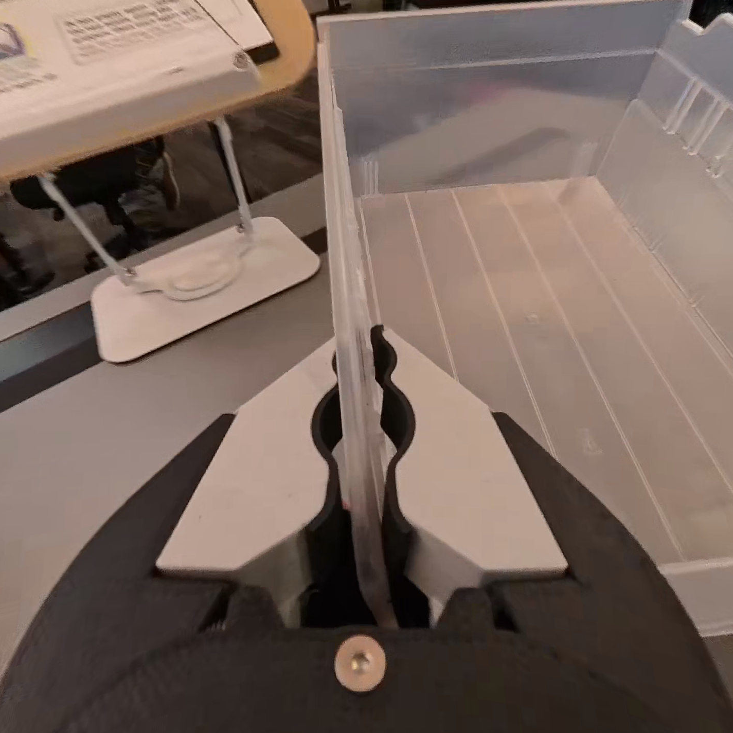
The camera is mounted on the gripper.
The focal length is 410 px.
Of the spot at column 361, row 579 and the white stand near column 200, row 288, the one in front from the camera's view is the spot at column 361, row 579.
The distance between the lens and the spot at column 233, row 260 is 451 millimeters.
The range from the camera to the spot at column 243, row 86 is 323 millimeters.
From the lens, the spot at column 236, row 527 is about 69 millimeters away.
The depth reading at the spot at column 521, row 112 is 276 millimeters.
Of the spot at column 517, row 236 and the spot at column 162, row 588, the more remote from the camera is the spot at column 517, row 236.
